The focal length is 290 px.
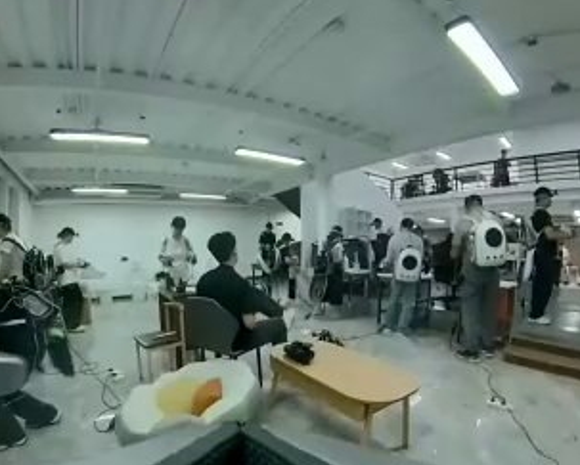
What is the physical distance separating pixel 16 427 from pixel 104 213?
16.520 ft

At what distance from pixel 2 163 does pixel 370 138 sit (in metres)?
6.50

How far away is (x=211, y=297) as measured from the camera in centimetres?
200.5

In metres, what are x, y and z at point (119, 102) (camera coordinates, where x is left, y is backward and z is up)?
(2.113, -3.291, 1.775)

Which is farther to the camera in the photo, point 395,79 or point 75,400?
point 395,79

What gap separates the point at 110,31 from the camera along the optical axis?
82.59 inches

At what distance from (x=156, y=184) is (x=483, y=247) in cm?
557.8

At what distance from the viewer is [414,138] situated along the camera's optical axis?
4326mm

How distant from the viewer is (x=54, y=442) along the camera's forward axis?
1.24 m

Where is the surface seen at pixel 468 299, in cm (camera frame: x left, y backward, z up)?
(-203.8, -304.9, -68.4)

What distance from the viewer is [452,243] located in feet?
10.56

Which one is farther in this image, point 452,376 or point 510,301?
point 510,301

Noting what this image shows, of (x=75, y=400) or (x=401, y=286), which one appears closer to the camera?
(x=75, y=400)

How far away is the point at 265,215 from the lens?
238.48 inches

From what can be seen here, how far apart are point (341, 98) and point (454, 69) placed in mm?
1344

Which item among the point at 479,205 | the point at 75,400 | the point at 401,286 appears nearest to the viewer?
the point at 75,400

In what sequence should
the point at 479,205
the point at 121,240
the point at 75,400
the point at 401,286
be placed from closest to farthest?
the point at 75,400, the point at 479,205, the point at 401,286, the point at 121,240

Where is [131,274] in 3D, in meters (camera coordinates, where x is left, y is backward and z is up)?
(3.323, -5.452, -0.807)

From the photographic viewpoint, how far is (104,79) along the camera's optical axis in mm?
2631

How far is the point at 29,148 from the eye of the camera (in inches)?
144.54

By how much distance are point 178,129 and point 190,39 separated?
6.685 ft

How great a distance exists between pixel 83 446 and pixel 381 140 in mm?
5284

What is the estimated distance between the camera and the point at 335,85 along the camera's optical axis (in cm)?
331.9
